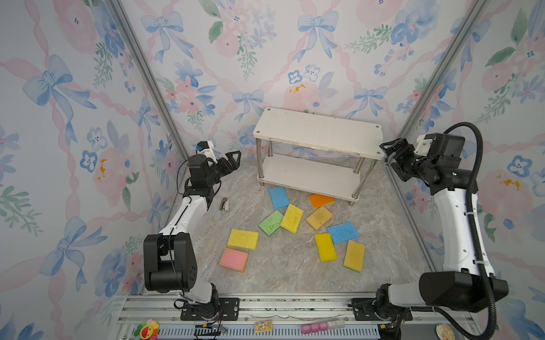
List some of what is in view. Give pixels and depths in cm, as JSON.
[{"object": "yellow cellulose sponge", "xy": [291, 220], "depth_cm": 95.7}, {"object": "yellow green-backed sponge", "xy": [354, 260], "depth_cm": 85.3}, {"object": "bright yellow sponge", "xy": [325, 243], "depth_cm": 90.9}]
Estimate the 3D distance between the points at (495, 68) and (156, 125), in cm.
128.6
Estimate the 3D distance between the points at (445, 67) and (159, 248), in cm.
115.9
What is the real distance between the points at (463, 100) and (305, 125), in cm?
59.6
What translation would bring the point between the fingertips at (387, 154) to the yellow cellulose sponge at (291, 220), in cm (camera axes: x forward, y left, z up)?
22.0, 31.8, -27.1
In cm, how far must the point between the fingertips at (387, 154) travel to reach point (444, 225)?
33.0
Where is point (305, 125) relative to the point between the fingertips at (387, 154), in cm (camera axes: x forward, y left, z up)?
14.0, 26.6, 13.8
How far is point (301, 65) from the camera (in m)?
0.876
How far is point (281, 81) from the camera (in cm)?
92.7
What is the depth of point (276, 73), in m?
0.904
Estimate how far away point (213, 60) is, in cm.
85.7
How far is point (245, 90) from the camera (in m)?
0.957
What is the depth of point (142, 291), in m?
0.842
